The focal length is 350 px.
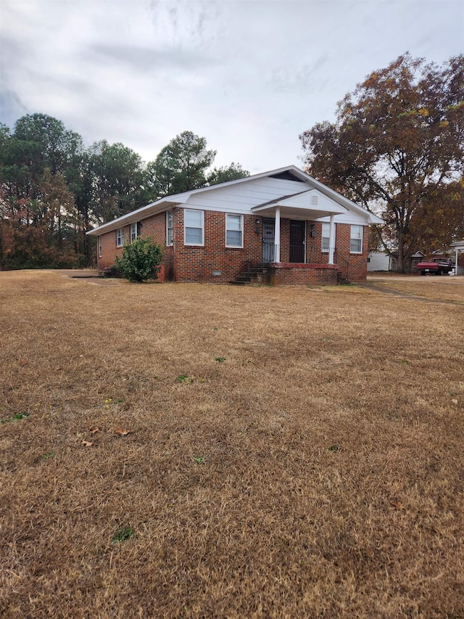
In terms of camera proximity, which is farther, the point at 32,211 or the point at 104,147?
the point at 104,147

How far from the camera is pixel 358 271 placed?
56.6ft

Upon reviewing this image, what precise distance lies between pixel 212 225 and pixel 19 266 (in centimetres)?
2430

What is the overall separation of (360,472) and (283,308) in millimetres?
5518

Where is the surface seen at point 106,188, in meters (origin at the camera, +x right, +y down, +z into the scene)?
(-13.59, -13.08, 37.97)

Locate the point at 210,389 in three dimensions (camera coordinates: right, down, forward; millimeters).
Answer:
(-183, 684, 3016)

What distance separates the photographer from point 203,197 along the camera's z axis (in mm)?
14070

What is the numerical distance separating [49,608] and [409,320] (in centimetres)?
634

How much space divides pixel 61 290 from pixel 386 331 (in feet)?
27.8

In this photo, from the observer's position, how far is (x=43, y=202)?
102ft

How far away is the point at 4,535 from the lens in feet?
4.89

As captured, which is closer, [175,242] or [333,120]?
[175,242]

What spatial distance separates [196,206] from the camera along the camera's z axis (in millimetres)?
13922

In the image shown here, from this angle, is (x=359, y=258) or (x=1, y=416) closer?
(x=1, y=416)

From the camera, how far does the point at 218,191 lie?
14.3m

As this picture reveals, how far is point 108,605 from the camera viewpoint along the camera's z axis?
1.20 metres

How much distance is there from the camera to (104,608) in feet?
3.90

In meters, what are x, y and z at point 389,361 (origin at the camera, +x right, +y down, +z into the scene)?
(1.72, 0.57, 3.83)

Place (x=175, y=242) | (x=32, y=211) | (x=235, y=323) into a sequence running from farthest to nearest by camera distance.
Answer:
(x=32, y=211), (x=175, y=242), (x=235, y=323)

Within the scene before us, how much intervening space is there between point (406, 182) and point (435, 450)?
90.3ft

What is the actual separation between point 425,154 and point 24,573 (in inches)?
1133

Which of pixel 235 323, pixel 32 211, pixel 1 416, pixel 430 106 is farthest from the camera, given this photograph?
pixel 32 211

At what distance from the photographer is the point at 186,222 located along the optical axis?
1390 centimetres
